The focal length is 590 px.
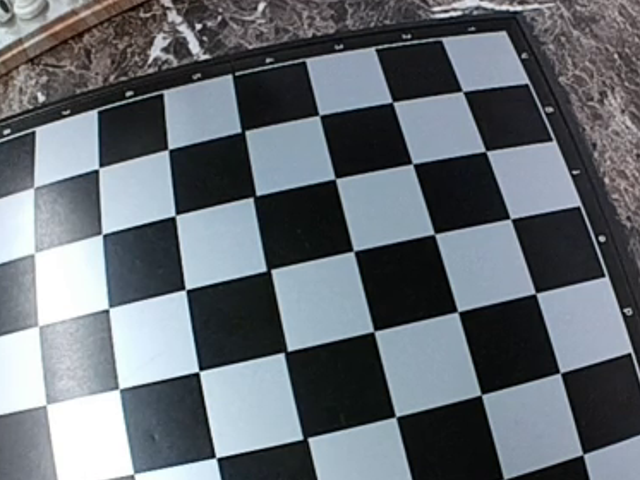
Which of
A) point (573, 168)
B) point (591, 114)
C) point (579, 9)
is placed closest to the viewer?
point (573, 168)

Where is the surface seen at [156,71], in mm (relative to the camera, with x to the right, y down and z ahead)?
(-76, -79, 261)

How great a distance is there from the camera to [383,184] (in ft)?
0.76

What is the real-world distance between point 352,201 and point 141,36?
0.15 m

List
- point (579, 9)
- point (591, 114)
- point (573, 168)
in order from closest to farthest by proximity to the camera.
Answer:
point (573, 168) < point (591, 114) < point (579, 9)

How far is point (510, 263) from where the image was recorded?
216mm

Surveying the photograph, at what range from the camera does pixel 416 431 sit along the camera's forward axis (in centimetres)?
19.4

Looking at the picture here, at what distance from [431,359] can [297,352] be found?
0.05m

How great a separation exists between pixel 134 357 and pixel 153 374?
0.033 ft

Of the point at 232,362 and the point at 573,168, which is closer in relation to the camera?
the point at 232,362

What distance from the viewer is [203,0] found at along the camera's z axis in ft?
0.97

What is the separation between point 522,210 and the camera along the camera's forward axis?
0.22m

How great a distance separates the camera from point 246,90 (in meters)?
0.25

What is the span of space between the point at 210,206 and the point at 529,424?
14.6 cm

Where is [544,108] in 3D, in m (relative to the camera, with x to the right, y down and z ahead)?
(0.098, -0.060, 0.243)

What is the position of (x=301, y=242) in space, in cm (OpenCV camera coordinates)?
(-0.7, 0.1, 22.2)

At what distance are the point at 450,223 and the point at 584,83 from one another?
119mm

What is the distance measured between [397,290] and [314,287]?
0.099 feet

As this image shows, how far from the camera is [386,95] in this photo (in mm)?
248

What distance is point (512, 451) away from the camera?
189 mm

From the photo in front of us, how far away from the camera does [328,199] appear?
22.9 centimetres

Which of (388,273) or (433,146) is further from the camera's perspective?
(433,146)

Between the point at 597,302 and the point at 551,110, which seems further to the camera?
the point at 551,110
